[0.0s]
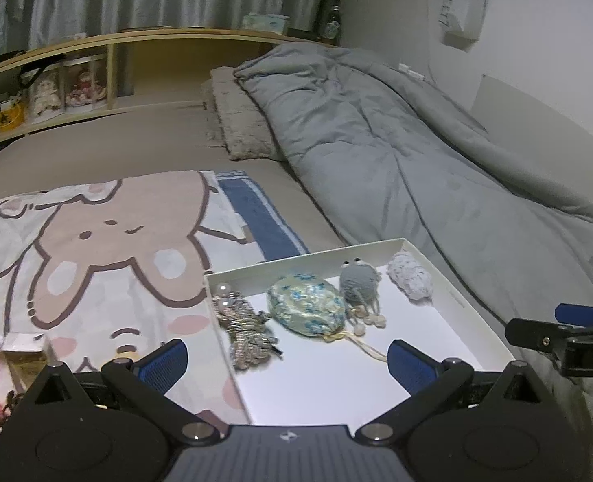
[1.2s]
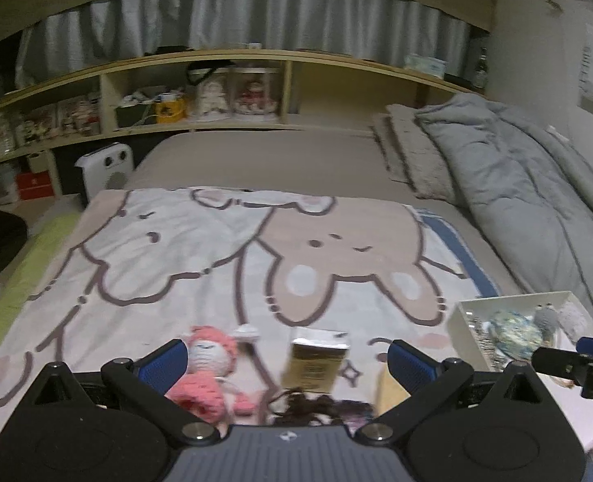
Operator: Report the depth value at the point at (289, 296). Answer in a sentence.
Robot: The estimated depth of the point at (289, 296) from the camera is 412 millimetres.
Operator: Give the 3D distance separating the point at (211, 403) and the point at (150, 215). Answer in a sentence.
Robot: The 3D distance between the point at (211, 403) and the point at (150, 215) comes to 414 millimetres.
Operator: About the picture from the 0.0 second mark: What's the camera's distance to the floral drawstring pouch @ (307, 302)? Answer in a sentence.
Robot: The image puts the floral drawstring pouch @ (307, 302) at a depth of 356 millimetres.
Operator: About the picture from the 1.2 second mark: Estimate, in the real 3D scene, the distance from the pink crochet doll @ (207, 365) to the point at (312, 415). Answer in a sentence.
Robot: Taking depth into account, the pink crochet doll @ (207, 365) and the point at (312, 415) are 113 millimetres apart.
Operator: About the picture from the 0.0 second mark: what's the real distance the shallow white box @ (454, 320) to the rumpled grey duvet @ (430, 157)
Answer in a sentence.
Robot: The distance of the shallow white box @ (454, 320) from the rumpled grey duvet @ (430, 157) is about 339 millimetres.
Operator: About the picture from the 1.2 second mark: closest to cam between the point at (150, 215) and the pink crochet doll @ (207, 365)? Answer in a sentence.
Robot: Of the point at (150, 215) and the pink crochet doll @ (207, 365), the one in front from the camera's view is the pink crochet doll @ (207, 365).
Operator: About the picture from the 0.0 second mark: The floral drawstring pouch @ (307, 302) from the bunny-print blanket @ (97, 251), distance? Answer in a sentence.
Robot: The distance of the floral drawstring pouch @ (307, 302) from the bunny-print blanket @ (97, 251) is about 323 millimetres.
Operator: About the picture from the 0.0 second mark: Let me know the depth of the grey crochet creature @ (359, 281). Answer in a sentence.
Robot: Measured from the camera, the grey crochet creature @ (359, 281) is 381 millimetres away.
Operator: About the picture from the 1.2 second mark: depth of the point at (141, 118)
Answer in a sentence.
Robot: The distance between the lens and the point at (141, 118) is 1040 millimetres.
